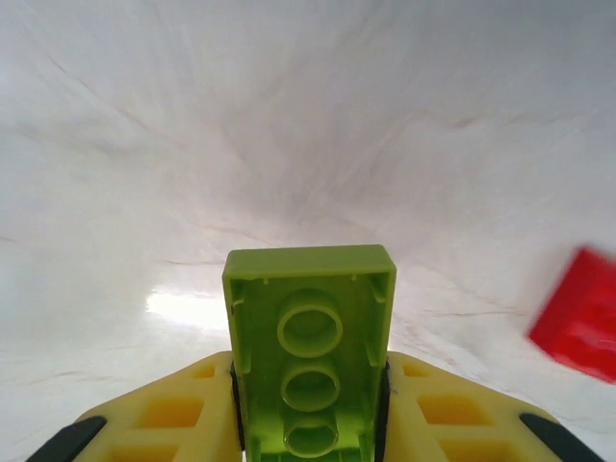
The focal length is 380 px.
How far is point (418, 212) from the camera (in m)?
0.162
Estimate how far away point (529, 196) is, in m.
0.160
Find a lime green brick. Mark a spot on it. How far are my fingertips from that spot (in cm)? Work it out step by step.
Where the fingertips would meet: at (309, 374), depth ≈ 9.3 cm
Lime green brick: at (309, 310), depth ≈ 7.6 cm
Forward = object depth − fingertip depth = 7.6 − 9.3 = -1.7 cm
Right of the fingertips ≈ 0.0 cm
Down from the fingertips ≈ -1.9 cm
Distance = √(forward² + right² + down²) = √((-1.7)² + 0.0² + (-1.9)²) = 2.5 cm
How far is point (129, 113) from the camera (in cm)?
15.6
